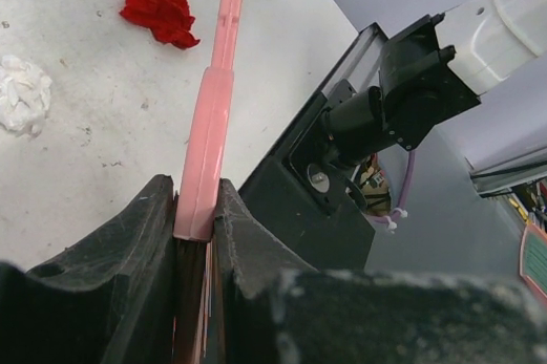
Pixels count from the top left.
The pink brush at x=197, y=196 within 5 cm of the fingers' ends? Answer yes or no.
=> yes
